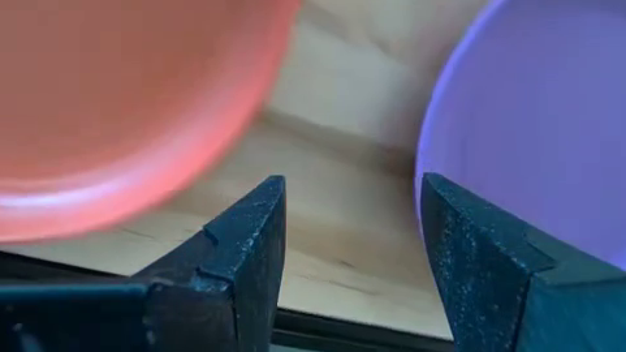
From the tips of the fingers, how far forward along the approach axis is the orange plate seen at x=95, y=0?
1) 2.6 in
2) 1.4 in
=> 1)
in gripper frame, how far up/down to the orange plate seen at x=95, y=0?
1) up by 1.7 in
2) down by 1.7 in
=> 1)
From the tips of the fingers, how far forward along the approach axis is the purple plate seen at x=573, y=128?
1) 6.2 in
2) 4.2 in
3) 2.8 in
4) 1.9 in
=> 2)
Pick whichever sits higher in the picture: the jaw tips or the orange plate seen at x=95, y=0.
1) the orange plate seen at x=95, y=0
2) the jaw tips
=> 1)
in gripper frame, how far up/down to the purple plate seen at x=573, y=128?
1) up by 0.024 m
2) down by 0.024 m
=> 2)
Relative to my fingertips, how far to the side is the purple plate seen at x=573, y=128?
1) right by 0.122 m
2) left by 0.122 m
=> 1)
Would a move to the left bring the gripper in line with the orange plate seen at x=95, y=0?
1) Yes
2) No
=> 1)
